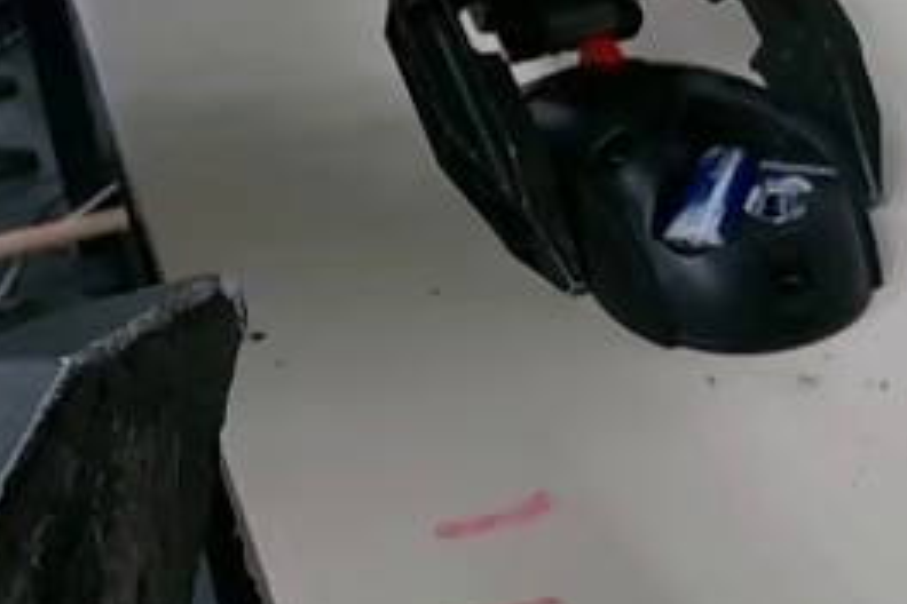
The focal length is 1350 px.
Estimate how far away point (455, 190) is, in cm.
31.4
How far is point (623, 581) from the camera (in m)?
0.20
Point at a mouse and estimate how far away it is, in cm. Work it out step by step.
Location: (719, 214)
Edge pixels: (578, 243), (835, 157)
Size in pixels = sqrt((835 - 578)^2 + (243 - 157)^2) = 271 px
Actual size ≈ 5.6 cm
Distance = focal length * actual size / size in pixels = 1350 * 5.6 / 271 = 27.9 cm
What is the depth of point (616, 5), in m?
0.32
